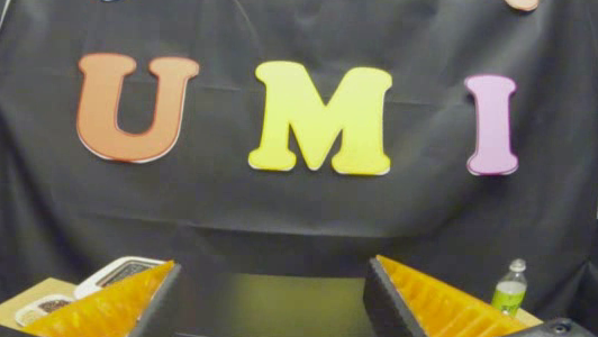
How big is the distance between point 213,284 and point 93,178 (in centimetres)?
48.3

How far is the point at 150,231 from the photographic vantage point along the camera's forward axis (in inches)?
30.68

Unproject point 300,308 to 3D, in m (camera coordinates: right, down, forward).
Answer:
(0.004, 0.206, 0.431)

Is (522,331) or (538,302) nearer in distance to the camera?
(522,331)

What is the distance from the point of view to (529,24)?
883mm

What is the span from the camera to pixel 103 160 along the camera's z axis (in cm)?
76.8

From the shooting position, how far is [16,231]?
72.3cm

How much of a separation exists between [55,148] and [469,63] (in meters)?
1.115

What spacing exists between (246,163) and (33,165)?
54.6cm

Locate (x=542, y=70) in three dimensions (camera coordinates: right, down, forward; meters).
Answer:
(0.742, -0.308, 0.868)

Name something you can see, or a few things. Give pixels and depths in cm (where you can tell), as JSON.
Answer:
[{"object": "small green bottle", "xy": [510, 290], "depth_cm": 53.1}, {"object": "white tray", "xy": [114, 271], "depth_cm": 51.4}, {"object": "small dish", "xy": [43, 308]}]

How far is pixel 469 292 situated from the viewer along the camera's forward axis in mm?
847

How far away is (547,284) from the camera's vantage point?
85.1 cm

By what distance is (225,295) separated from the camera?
0.453m

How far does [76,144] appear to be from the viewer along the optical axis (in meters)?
0.756

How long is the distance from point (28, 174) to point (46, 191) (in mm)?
74

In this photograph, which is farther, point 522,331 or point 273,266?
point 273,266
